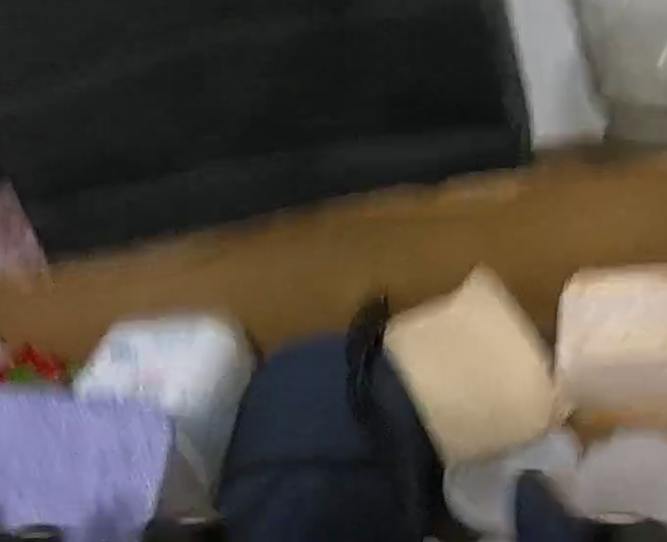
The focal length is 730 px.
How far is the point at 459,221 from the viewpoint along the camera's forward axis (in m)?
0.235

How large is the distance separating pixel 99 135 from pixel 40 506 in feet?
0.586

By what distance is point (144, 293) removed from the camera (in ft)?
0.903

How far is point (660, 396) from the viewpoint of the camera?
0.202 metres

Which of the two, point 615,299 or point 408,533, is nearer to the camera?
point 408,533

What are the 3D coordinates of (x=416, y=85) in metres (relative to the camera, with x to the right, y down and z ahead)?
(0.031, -0.071, 0.270)

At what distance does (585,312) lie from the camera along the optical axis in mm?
221

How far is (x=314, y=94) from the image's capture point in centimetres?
28.4

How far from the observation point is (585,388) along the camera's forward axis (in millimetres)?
207

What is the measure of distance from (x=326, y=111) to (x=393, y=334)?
0.100 meters

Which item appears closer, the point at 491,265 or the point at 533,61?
the point at 491,265

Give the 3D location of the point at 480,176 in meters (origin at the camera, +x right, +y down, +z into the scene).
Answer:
(0.058, -0.038, 0.285)

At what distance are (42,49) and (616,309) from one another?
261 mm

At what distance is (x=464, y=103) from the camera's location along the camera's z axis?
0.269 meters

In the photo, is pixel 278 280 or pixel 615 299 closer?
pixel 615 299

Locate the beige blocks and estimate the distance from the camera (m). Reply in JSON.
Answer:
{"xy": [478, 370], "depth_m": 0.219}

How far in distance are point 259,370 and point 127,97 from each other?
0.455 feet

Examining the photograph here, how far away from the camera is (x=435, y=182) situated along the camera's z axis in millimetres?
292
